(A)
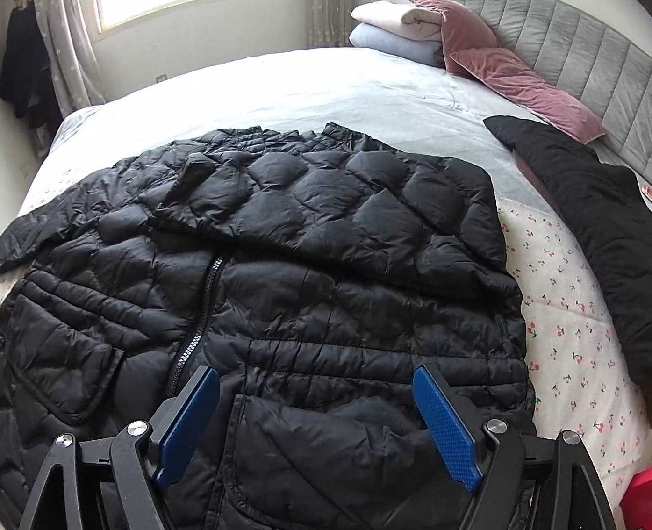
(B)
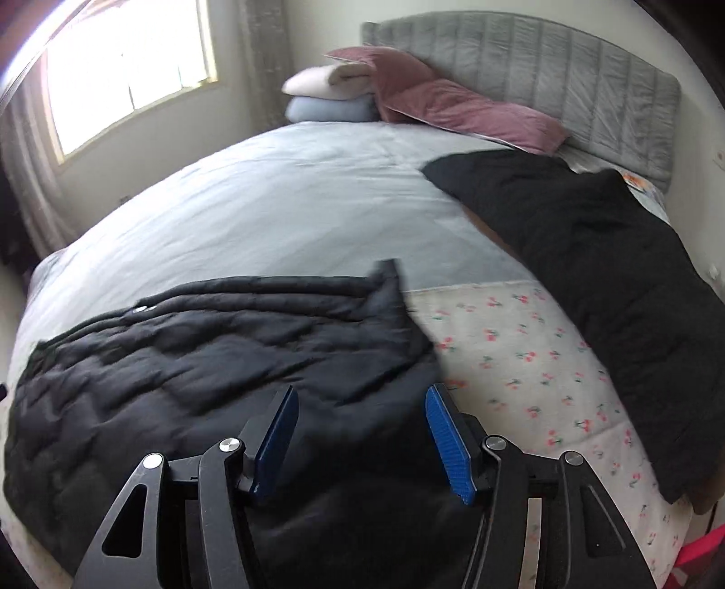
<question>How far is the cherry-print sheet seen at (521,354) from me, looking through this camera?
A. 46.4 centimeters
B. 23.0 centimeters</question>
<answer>B</answer>
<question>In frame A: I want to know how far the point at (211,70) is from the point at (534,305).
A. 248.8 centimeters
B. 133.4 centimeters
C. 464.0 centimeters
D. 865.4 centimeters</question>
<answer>B</answer>
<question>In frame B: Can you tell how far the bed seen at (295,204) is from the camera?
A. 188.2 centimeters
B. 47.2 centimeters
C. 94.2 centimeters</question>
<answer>B</answer>
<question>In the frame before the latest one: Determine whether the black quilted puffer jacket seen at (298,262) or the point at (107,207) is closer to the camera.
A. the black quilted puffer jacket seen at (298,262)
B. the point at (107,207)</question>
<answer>A</answer>
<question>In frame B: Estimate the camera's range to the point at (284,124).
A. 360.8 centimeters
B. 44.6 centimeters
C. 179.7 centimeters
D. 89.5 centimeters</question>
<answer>C</answer>
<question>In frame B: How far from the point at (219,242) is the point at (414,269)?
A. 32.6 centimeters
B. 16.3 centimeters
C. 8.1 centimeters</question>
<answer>A</answer>
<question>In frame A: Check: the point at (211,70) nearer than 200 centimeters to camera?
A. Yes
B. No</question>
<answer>A</answer>
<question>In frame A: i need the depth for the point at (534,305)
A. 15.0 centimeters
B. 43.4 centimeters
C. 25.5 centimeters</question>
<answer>C</answer>
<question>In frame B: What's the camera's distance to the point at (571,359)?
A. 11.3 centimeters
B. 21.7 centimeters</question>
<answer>B</answer>
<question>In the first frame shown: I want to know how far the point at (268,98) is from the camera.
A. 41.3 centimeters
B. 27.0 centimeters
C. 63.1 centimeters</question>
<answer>C</answer>
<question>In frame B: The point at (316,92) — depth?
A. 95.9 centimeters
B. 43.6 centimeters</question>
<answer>A</answer>
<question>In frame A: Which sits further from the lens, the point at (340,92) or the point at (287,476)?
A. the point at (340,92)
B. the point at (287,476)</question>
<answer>A</answer>
